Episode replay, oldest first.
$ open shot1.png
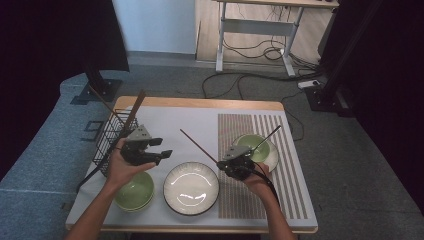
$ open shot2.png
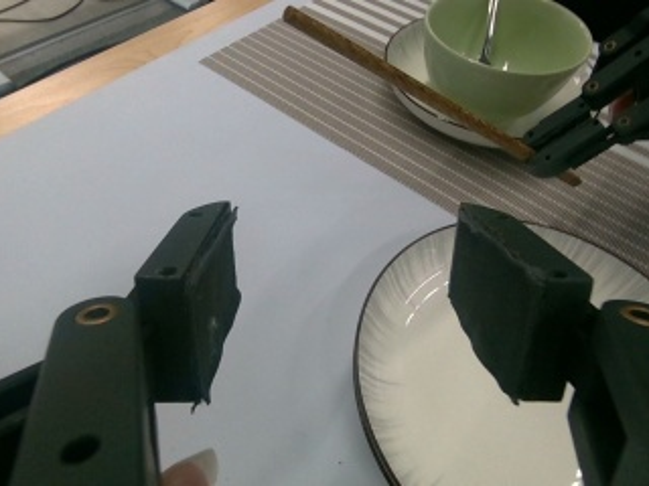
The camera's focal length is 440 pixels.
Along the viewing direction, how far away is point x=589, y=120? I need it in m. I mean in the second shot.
0.227

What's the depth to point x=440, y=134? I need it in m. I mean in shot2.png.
0.364

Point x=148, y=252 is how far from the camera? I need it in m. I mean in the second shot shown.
0.283

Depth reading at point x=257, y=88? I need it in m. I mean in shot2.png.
0.389

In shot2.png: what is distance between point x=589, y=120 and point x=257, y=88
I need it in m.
0.265

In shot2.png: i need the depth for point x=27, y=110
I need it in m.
0.386

